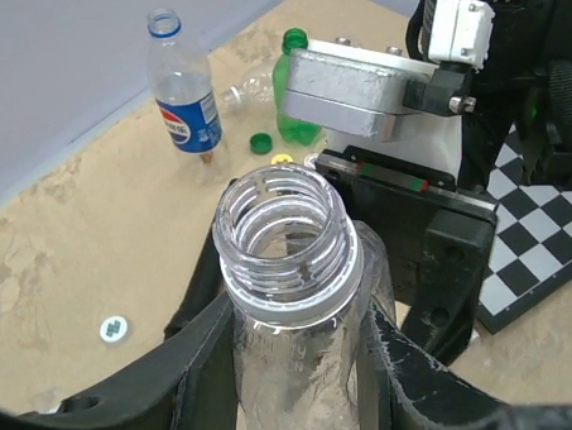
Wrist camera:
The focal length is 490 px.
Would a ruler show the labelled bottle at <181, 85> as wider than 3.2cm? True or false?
True

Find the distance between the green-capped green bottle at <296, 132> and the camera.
64.8cm

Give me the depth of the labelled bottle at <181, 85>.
50.1cm

